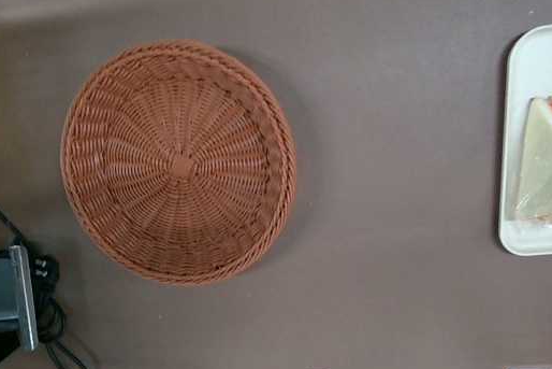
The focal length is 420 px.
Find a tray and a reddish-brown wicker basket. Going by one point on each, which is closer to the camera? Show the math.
Tray: at (547, 64), depth ≈ 46.4 cm
Reddish-brown wicker basket: at (178, 150), depth ≈ 53.9 cm
Comparison: 46.4 < 53.9
Answer: tray
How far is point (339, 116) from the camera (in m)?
0.512
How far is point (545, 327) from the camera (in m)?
0.556
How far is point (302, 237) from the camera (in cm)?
56.2
